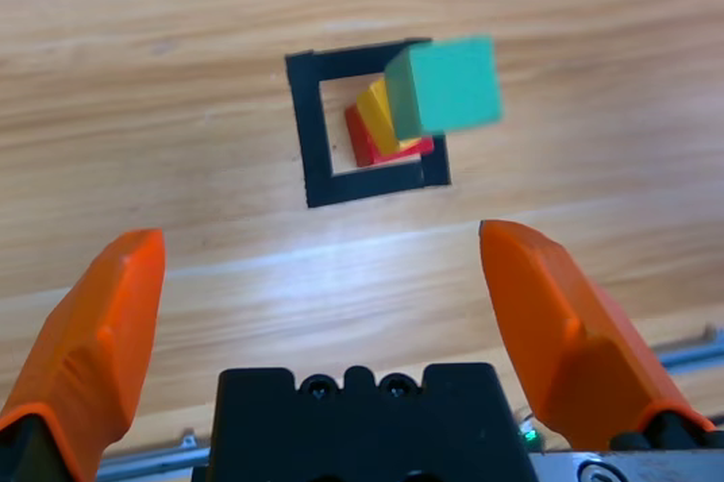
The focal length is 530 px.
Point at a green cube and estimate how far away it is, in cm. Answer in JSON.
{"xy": [443, 85], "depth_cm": 24.5}
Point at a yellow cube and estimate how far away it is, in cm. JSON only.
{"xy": [374, 108], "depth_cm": 29.4}
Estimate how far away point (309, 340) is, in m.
0.360
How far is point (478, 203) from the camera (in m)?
0.370
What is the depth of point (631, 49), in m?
0.379
